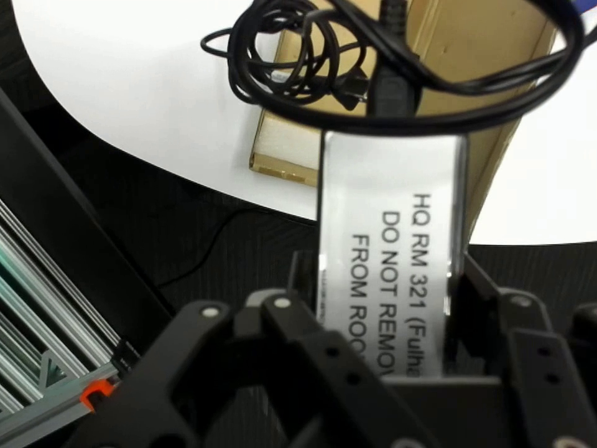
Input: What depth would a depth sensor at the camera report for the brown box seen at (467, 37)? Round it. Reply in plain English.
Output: Maybe 35 centimeters.
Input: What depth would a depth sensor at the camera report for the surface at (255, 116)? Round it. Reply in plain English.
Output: Maybe 48 centimeters.
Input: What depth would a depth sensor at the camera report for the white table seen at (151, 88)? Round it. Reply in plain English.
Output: Maybe 46 centimeters.
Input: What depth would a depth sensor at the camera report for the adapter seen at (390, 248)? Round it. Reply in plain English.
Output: Maybe 14 centimeters.
